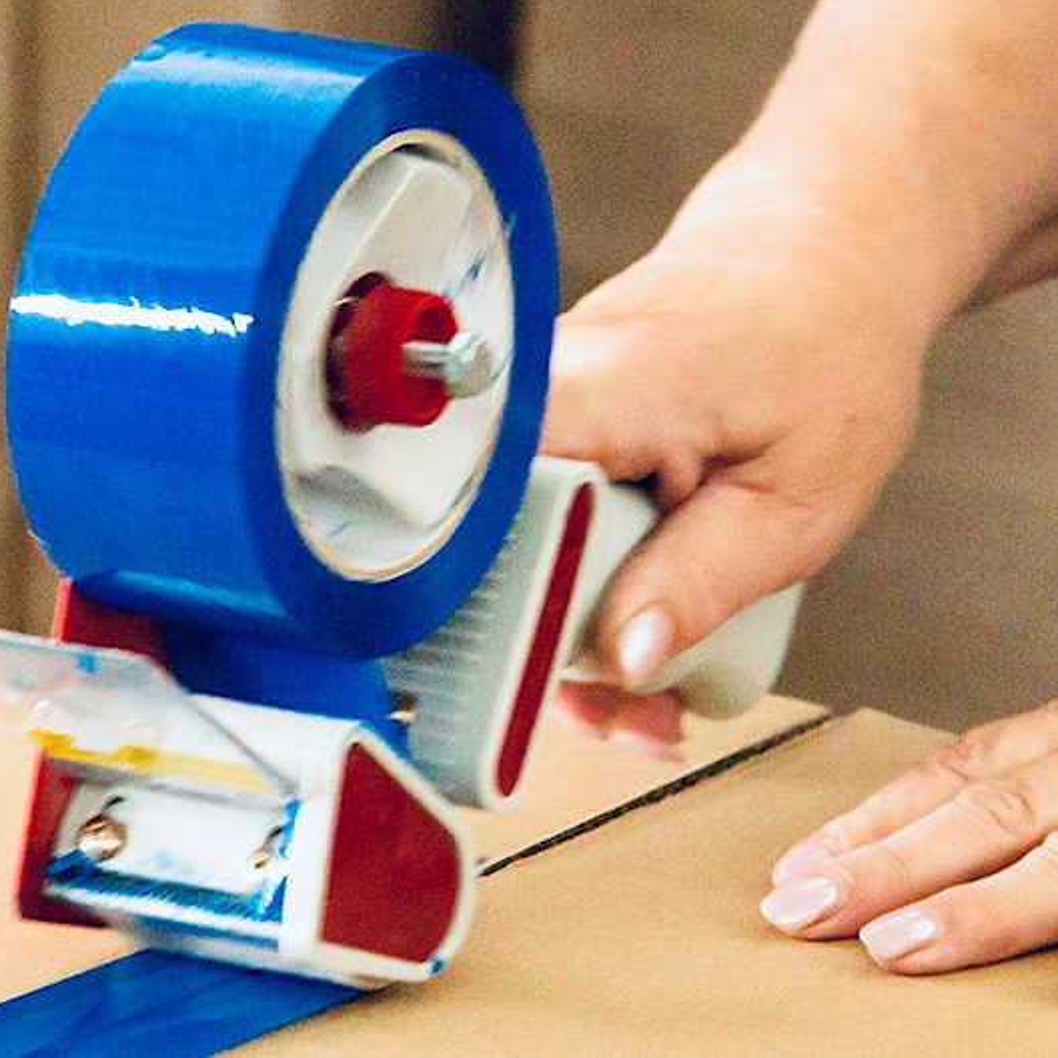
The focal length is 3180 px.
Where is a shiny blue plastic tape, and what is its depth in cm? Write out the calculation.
Location: (217, 313)
Opposite edges: (187, 620), (289, 37)
Apparent size = sqrt((289 - 187)**2 + (620 - 37)**2) = 592 px
True size ~ 11.9 cm
Depth = focal length * true size / apparent size = 3180 * 11.9 / 592 = 63.9 cm
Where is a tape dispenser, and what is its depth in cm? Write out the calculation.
Location: (295, 505)
Opposite edges: (287, 970), (303, 41)
Apparent size = sqrt((303 - 287)**2 + (970 - 41)**2) = 929 px
True size ~ 19.7 cm
Depth = focal length * true size / apparent size = 3180 * 19.7 / 929 = 67.4 cm
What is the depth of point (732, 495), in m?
0.83
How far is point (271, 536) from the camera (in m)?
0.64
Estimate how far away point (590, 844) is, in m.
0.80
